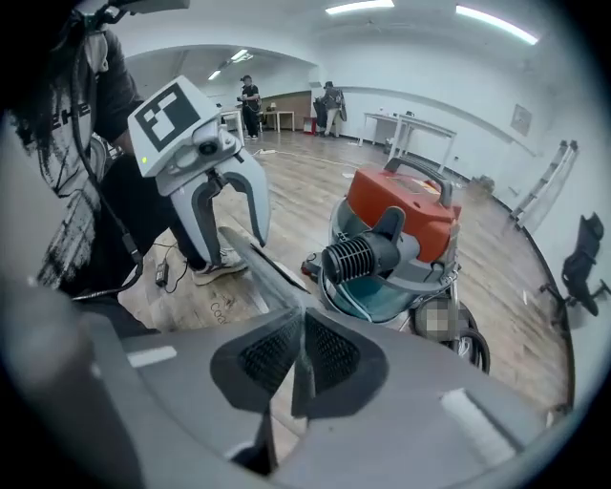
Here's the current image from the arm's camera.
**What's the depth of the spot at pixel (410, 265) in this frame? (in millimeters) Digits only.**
185

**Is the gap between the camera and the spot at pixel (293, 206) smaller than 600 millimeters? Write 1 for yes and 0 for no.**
0

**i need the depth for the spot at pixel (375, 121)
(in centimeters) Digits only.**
322.1

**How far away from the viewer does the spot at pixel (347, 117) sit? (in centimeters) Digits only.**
362.8

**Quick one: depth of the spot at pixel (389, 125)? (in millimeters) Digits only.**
3045

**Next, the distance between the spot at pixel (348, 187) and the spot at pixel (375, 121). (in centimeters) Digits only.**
392.0

